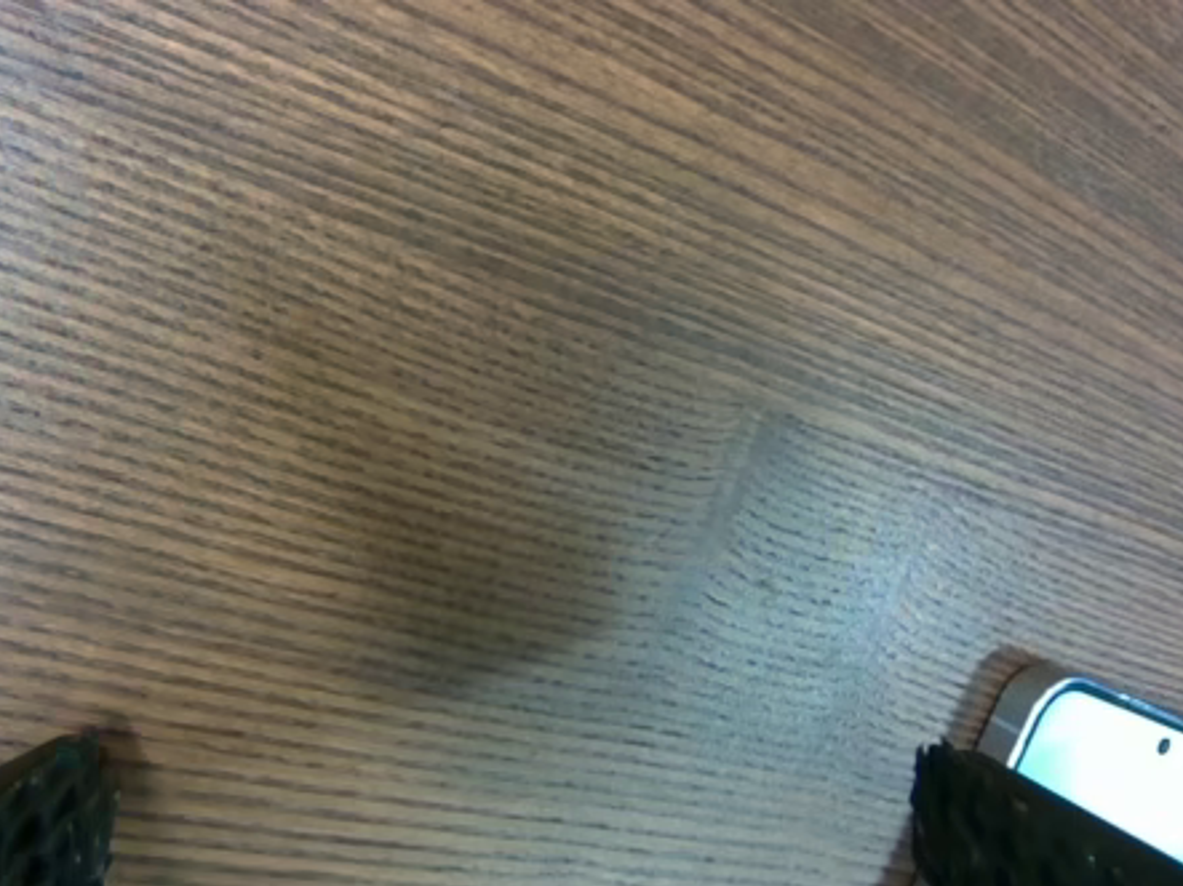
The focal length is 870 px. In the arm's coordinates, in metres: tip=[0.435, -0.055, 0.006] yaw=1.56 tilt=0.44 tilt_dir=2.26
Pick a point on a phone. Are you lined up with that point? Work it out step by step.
Phone: at (1146, 769)
Going straight down, the gripper lands at: (467, 711)
Offset right in the image ~ 0.127 m
Offset up in the image ~ -0.028 m
Image right, in the arm's axes = (cos(yaw), sin(yaw)) = (cos(1.56), sin(1.56)) = (0.011, 1.000)
Image up, in the arm's axes = (-sin(yaw), cos(yaw)) = (-1.000, 0.011)
Move = offset right * image right + offset up * image up = 0.127 * (0.011, 1.000) + (-0.028) * (-1.000, 0.011) = (0.029, 0.127) m
Goal = tip + move = (0.435, -0.055) + (0.029, 0.127) = (0.464, 0.072) m
Distance to move = sqrt(0.029**2 + 0.127**2) = 0.130 m
Lined up (within 0.02 m)? 0.130 >= 0.02, so no
